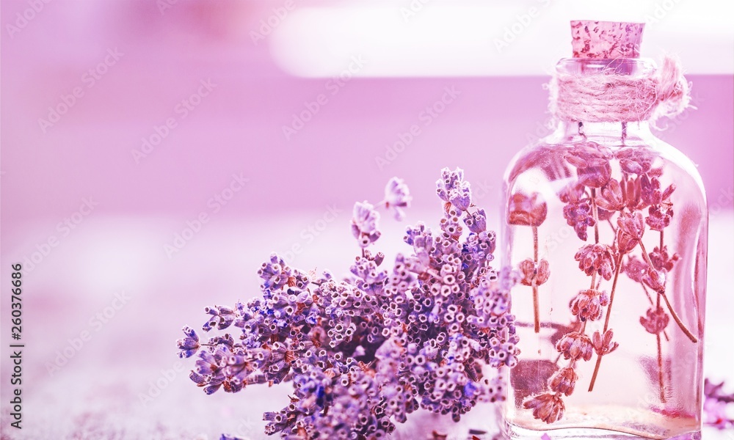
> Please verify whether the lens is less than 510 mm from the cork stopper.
yep
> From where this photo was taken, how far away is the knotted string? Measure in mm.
approximately 260 mm
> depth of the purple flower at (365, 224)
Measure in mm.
approximately 239 mm
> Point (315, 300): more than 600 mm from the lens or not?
nope
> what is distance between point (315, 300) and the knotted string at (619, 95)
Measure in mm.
approximately 91 mm
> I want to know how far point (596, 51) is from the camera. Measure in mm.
approximately 263 mm
